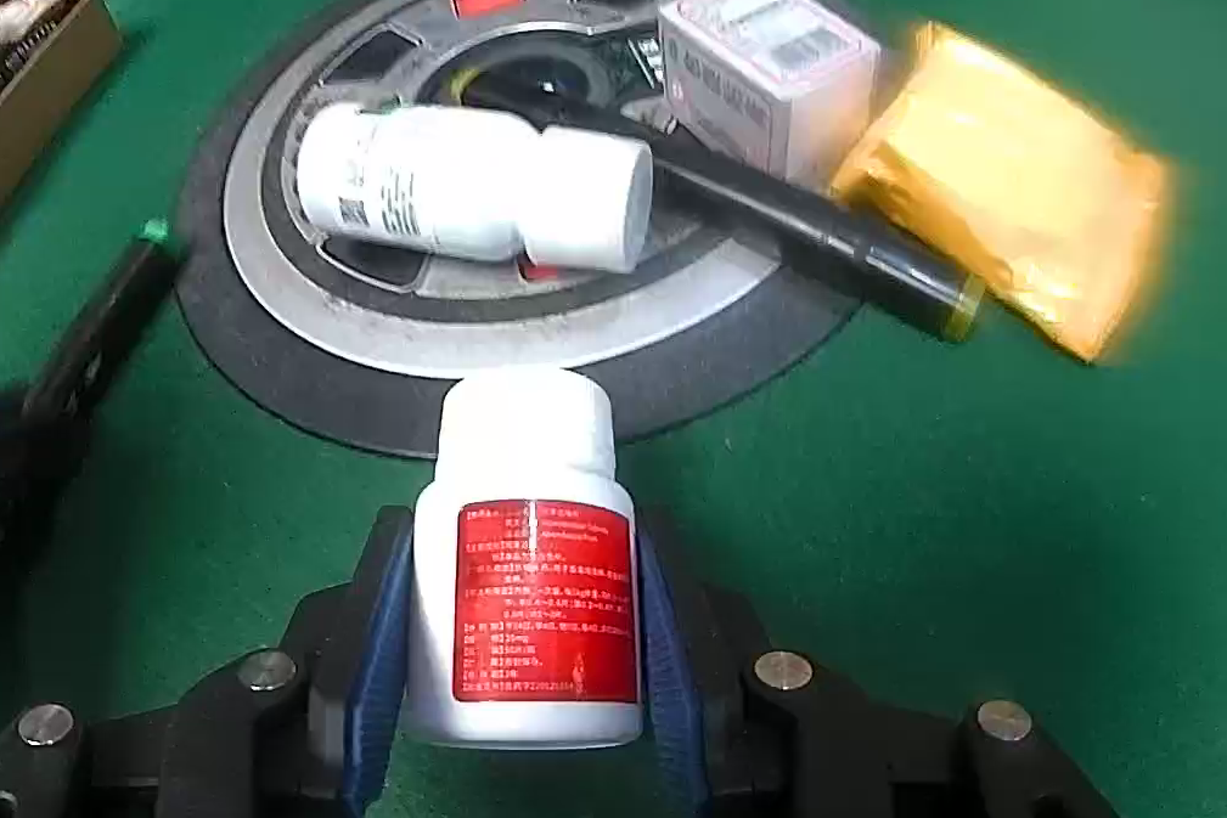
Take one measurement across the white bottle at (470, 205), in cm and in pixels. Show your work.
Actual span ≈ 3.5 cm
Edge pixels: (465, 262), (481, 108)
Apparent span = sqrt((481 - 465)^2 + (262 - 108)^2) = 155 px
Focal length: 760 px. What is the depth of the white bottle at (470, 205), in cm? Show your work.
Distance = focal length * actual span / apparent span = 760 * 3.5 / 155 = 17.2 cm
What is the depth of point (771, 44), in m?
0.157
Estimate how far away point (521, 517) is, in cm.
10.0
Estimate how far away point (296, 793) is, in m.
0.063
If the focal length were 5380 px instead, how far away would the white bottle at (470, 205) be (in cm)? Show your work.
Distance = focal length * actual span / apparent span = 5380 * 3.5 / 155 = 121.5 cm
